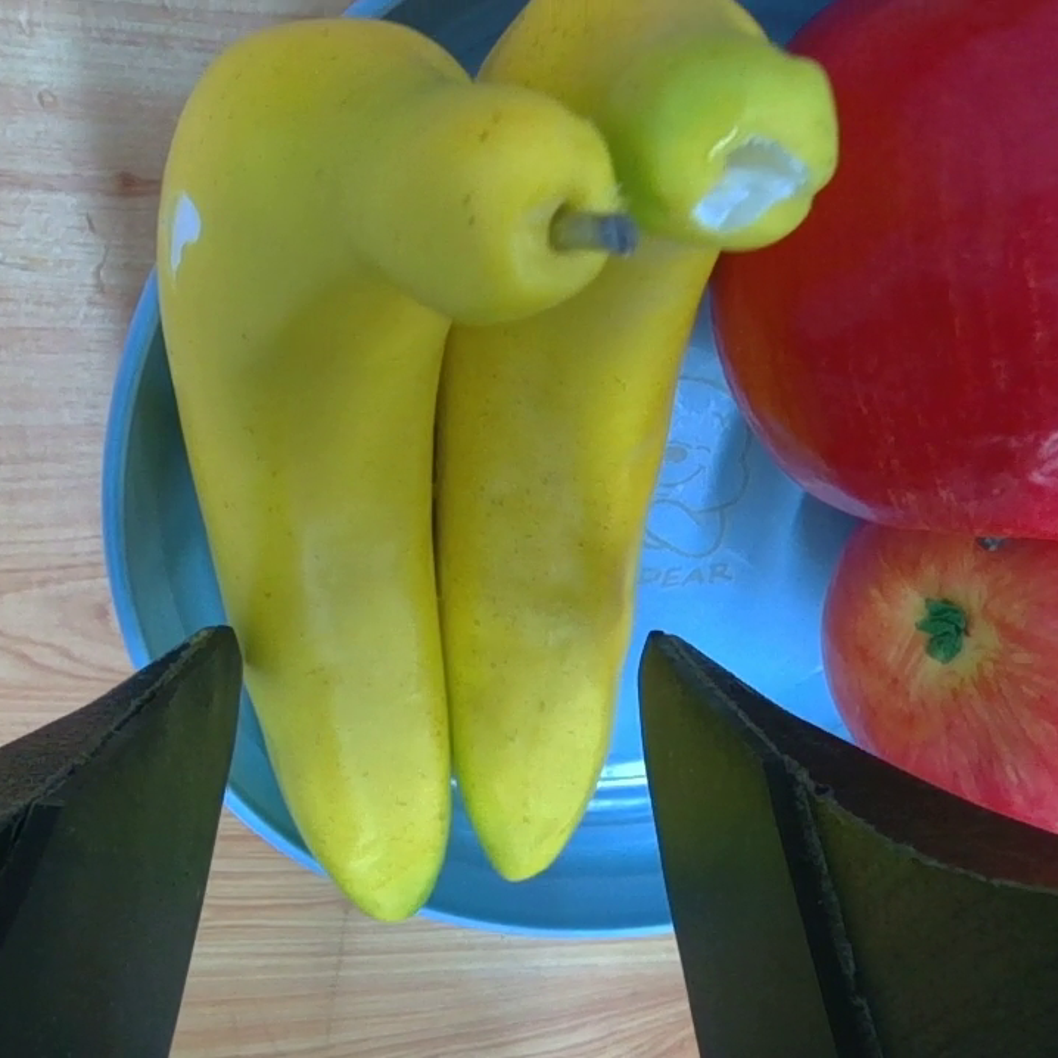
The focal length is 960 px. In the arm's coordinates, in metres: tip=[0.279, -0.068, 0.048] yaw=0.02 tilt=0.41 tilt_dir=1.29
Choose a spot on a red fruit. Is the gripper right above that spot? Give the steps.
Red fruit: pixel (1049, 326)
Where the gripper would land: (438, 658)
Error right in the image ≈ 0.059 m
Error up in the image ≈ 0.061 m
Image right, in the arm's axes = (cos(yaw), sin(yaw)) = (cos(0.02), sin(0.02)) = (1.000, 0.020)
Image up, in the arm's axes = (-sin(yaw), cos(yaw)) = (-0.020, 1.000)
Move = error right * image right + error up * image up = 0.059 * (1.000, 0.020) + 0.061 * (-0.020, 1.000) = (0.058, 0.062) m
New position = tip + move = (0.279, -0.068) + (0.058, 0.062) = (0.337, -0.006) m
Distance to move = sqrt(0.058^2 + 0.062^2) = 0.085 m
Lined up (within 0.02 m)? 0.085 >= 0.02, so no
